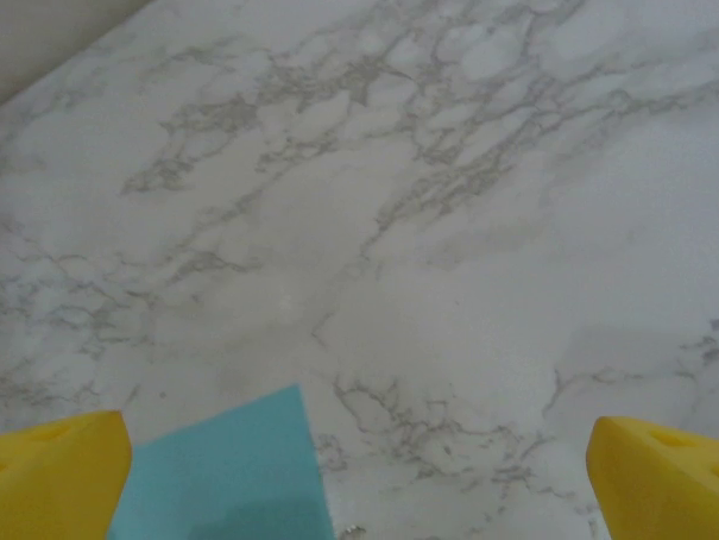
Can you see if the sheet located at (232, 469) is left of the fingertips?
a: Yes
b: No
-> a
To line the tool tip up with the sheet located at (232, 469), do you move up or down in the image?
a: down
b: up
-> a
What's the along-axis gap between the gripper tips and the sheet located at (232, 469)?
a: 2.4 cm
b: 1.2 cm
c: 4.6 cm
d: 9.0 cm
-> d
